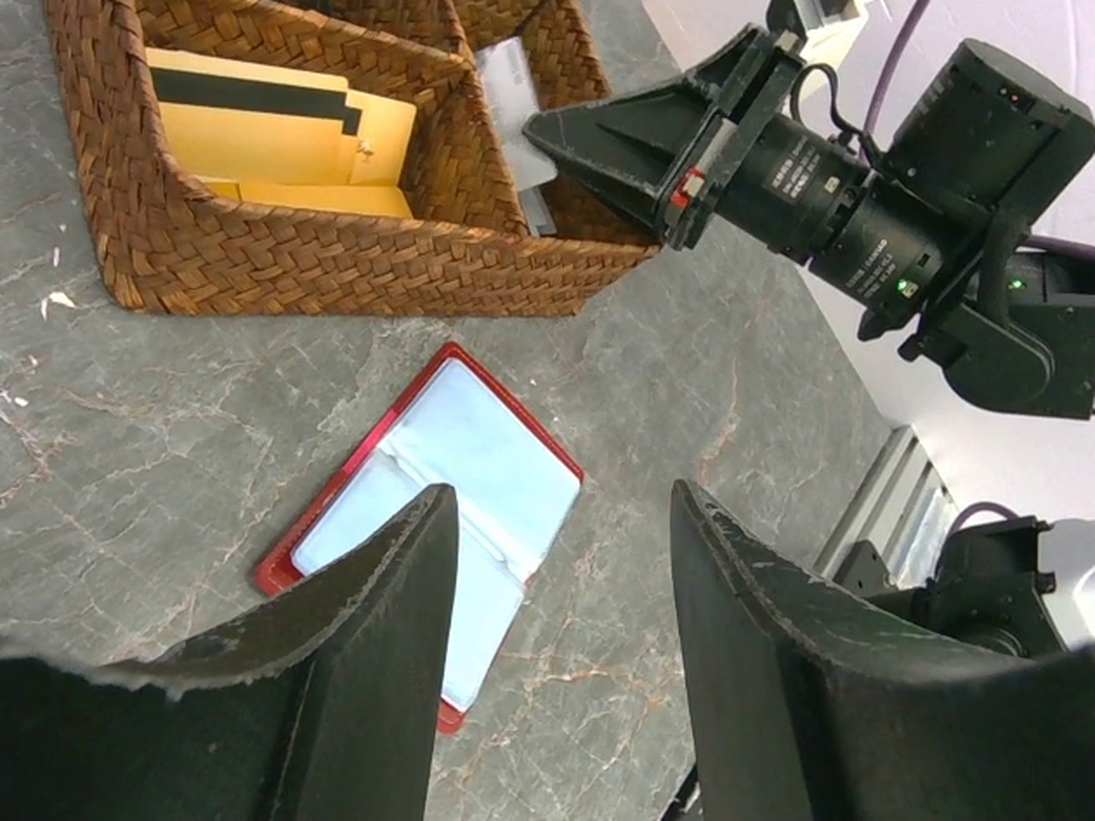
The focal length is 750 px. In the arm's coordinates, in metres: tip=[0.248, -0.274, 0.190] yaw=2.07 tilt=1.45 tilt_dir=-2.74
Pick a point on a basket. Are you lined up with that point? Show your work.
Basket: at (205, 256)
Going straight down, the gripper lands at: (249, 657)
Error right in the image ≈ -0.060 m
Error up in the image ≈ 0.120 m
Image right, in the arm's axes = (cos(yaw), sin(yaw)) = (cos(2.07), sin(2.07)) = (-0.479, 0.878)
Image up, in the arm's axes = (-sin(yaw), cos(yaw)) = (-0.878, -0.479)
Move = error right * image right + error up * image up = -0.060 * (-0.479, 0.878) + 0.120 * (-0.878, -0.479) = (-0.077, -0.110) m
Goal = tip + move = (0.248, -0.274) + (-0.077, -0.110) = (0.171, -0.384) m
Length of the move = sqrt((-0.077)^2 + (-0.110)^2) = 0.134 m
Lined up (within 0.02 m)? 0.134 >= 0.02, so no
